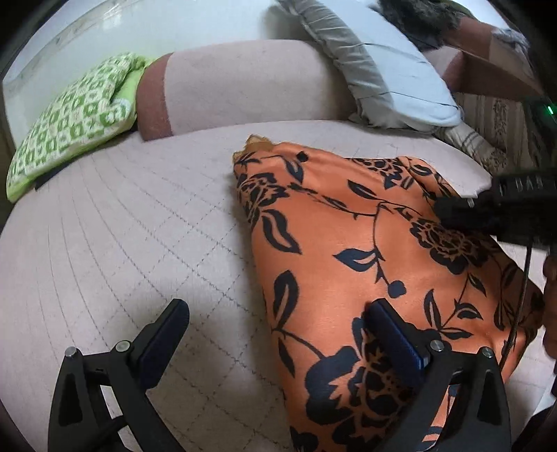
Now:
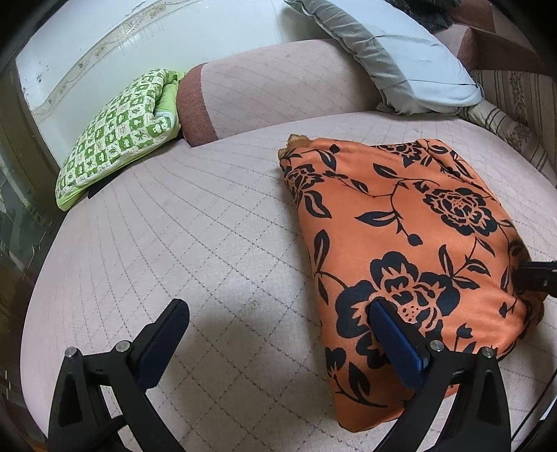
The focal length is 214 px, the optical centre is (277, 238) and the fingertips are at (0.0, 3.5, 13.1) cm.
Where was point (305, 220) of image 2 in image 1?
[262, 252]
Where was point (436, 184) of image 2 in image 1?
[418, 213]
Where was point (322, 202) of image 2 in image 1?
[287, 228]
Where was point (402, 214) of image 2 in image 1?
[384, 253]
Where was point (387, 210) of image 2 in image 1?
[367, 247]
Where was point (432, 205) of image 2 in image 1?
[420, 237]
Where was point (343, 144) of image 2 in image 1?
[313, 153]
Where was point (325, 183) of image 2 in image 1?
[291, 199]
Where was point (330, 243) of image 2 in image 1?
[300, 293]
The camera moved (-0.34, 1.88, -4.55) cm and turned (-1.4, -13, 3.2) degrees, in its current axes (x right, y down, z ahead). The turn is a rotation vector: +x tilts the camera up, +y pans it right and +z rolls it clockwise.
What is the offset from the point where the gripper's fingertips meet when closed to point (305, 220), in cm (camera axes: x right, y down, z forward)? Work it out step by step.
In image 1: (262, 252)
Lens distortion: small
With the camera's turn undone = (262, 252) rotated by (1.4, 13, -3.2) degrees = (311, 246)
Shift in y = 246 - 220 = 26 px
Pixels from centre = 246 - 238 = 8 px
Depth = (focal length * move down - pixels from centre * move ahead) / shift = (214 * 1.88 - 8 * (-4.55)) / 26 = (402.32 - (-36.4)) / 26 = 438.72 / 26 = 16.9 cm
Right of the camera = (x - centre x) * depth / focal length = (305 - 277) * 16.9 / 214 = 2.2 cm
Down from the camera = (y - centre y) * depth / focal length = (220 - 238) * 16.9 / 214 = -1.4 cm
Offset = (right, down, depth) - fingertips = (2.2, -1.4, 16.9) - (0.0, 3.5, 13.1) = (2.2, -4.9, 3.8) cm
Is that point where the fingertips would close? no
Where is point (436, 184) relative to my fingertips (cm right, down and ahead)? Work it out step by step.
In image 1: (418, 213)
Lens distortion: too large to triangulate
Estimated depth ~ 16.9 cm
Right of the camera ~ 16.2 cm
Down from the camera ~ -5.5 cm
Offset = (right, down, depth) - fingertips = (16.2, -5.5, 16.9) - (0.0, 3.5, 13.1) = (16.2, -9.0, 3.8) cm
Is that point where the fingertips would close? no
